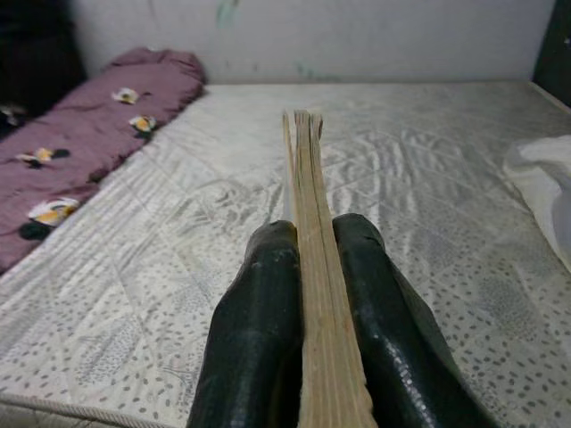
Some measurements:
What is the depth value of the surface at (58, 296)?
About 0.578m from the camera.
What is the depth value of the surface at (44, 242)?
About 0.702m from the camera.
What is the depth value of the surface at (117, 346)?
About 0.490m from the camera.
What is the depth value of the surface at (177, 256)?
About 0.638m from the camera.
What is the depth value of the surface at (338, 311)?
About 0.064m from the camera.
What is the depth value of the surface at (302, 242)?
About 0.080m from the camera.
